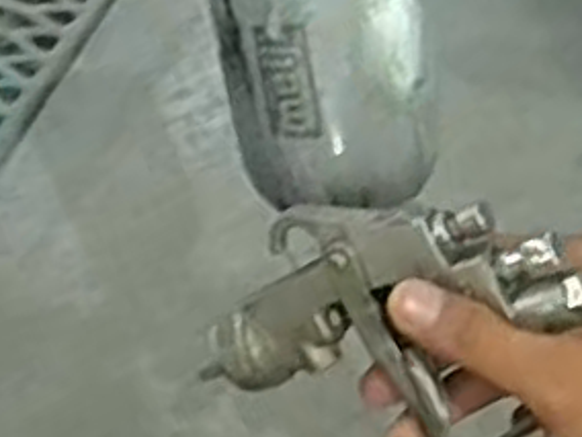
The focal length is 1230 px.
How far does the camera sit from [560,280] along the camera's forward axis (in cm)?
38.1

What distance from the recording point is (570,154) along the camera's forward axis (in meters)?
0.927

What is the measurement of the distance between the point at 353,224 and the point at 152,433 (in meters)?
0.426

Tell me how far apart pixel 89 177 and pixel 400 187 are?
518 mm

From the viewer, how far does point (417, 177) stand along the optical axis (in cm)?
43.6

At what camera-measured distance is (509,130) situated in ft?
3.061

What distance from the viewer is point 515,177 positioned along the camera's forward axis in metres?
0.910

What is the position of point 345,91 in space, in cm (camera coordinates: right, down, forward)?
(1.8, -4.2, 41.3)

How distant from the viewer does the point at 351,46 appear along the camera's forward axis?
0.408 m

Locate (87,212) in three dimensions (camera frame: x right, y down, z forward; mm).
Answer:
(-150, -4, 902)

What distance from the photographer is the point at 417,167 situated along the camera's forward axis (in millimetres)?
433

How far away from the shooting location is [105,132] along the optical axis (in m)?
0.932

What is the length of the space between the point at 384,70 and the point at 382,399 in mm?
114

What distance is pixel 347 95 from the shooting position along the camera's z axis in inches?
16.31

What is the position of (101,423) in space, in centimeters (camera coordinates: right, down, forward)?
(-12.3, 13.3, 79.8)
